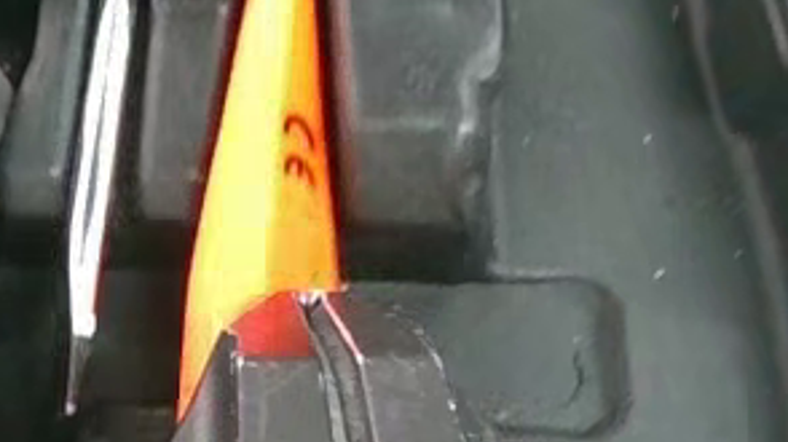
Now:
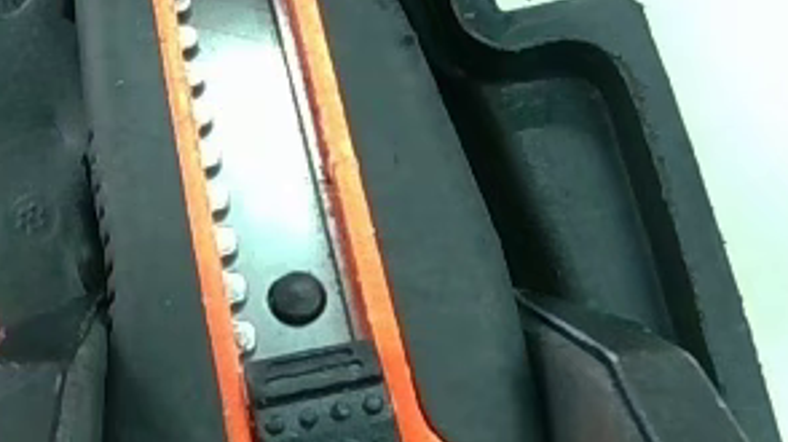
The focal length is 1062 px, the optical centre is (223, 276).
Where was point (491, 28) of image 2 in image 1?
out of view
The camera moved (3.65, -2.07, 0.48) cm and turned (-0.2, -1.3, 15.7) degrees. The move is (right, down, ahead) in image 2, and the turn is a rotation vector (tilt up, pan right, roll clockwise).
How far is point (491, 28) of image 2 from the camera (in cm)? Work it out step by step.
In image 1: out of view, so can't triangulate
Depth by eye ≈ 10.4 cm
